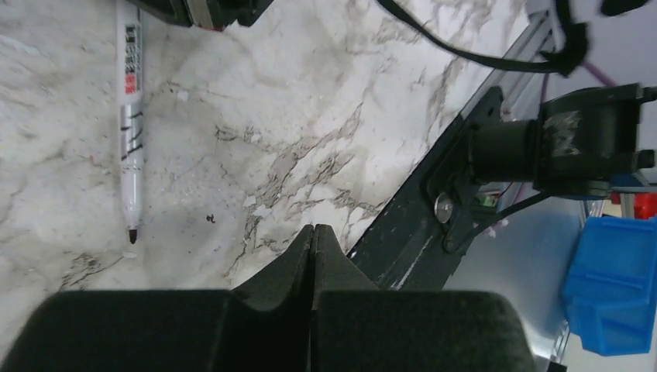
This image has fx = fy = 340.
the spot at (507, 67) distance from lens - 43.0 centimeters
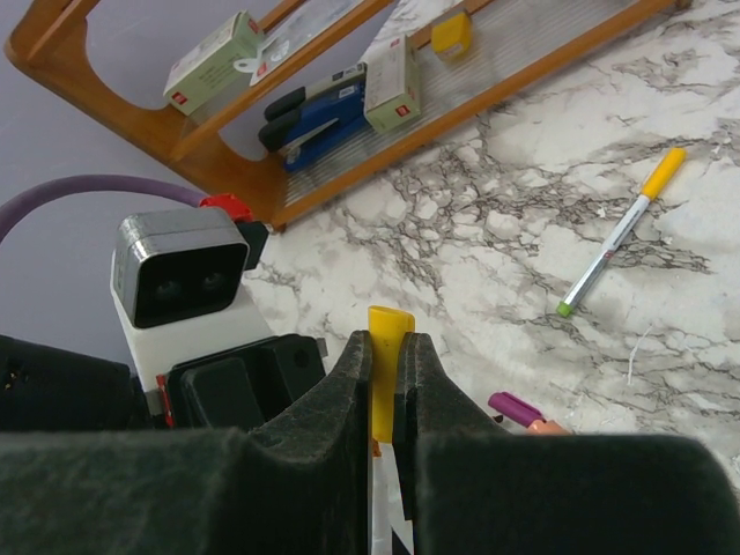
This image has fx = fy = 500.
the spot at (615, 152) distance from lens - 37.9 centimeters
